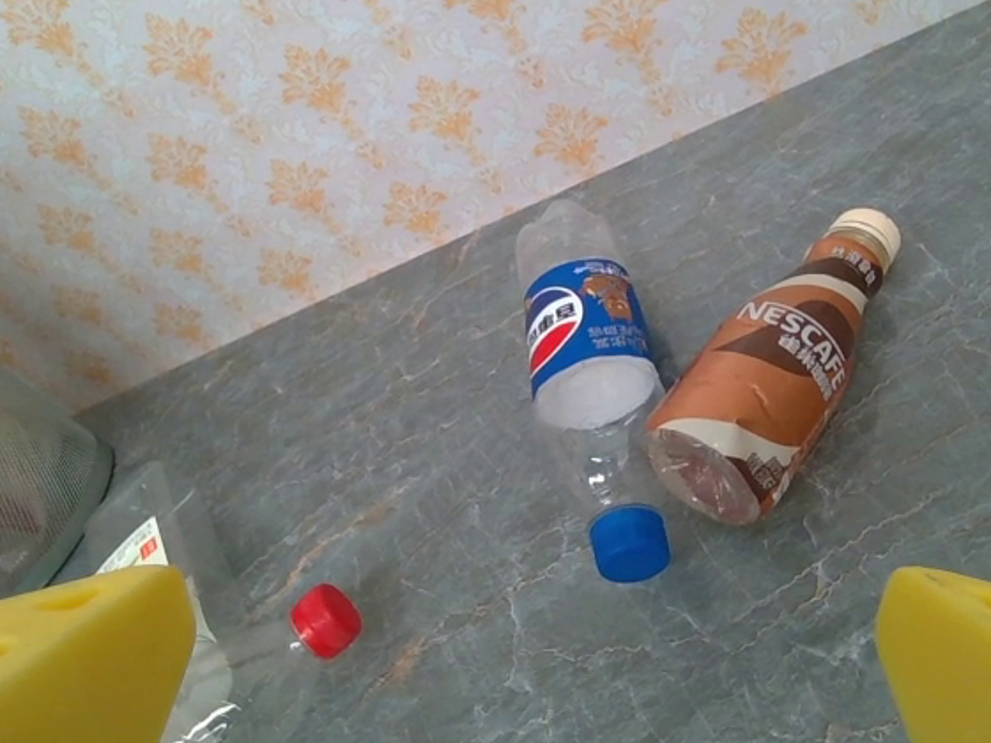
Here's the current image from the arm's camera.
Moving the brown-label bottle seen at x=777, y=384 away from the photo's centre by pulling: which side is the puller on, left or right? Right.
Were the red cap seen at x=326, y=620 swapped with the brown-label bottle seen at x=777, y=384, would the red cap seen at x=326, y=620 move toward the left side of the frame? No.
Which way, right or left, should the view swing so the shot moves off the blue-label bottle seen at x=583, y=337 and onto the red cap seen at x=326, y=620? Left.
